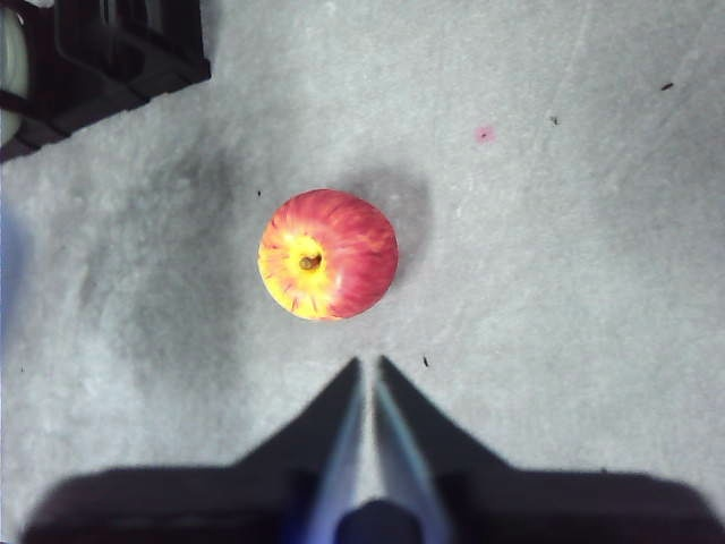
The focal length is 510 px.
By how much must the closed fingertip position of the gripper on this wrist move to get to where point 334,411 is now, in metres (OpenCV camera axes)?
(-0.007, 0.001, -0.037)

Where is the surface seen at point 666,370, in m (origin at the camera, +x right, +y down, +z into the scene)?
(0.140, 0.047, 0.243)

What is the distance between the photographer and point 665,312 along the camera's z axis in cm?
24.5

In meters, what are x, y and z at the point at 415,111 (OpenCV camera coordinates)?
(0.026, -0.096, 0.310)

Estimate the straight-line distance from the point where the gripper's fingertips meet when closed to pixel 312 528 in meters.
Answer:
0.07

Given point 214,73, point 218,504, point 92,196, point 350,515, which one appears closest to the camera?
point 218,504

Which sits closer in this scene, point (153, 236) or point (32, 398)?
point (153, 236)

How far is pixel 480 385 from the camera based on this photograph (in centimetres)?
28.2

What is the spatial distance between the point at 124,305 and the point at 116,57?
19.2 cm

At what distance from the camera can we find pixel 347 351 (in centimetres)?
32.2

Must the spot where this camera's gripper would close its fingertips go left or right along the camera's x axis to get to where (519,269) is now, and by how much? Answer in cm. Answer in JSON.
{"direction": "right", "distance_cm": 8.0}

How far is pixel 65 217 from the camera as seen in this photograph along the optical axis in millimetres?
456

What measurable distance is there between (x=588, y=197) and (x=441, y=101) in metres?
0.10

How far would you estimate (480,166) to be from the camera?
29.0 cm

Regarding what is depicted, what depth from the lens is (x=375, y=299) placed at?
275 mm

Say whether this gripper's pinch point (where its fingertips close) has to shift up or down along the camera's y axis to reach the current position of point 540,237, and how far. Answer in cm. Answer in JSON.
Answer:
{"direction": "up", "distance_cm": 4.4}

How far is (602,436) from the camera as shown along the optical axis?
254 mm

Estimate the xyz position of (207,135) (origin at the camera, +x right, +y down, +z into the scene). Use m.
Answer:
(-0.123, -0.101, 0.385)

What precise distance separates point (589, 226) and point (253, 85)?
0.25m

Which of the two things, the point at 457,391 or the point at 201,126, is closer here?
the point at 457,391

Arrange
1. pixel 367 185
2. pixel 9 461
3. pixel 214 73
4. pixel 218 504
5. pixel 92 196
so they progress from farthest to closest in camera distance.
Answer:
pixel 9 461 > pixel 92 196 > pixel 214 73 > pixel 367 185 > pixel 218 504

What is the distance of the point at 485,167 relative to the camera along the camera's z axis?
0.29 metres

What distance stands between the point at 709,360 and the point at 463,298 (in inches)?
4.69

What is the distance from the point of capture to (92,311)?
43.3cm

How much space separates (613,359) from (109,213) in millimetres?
393

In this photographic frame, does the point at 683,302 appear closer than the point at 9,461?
Yes
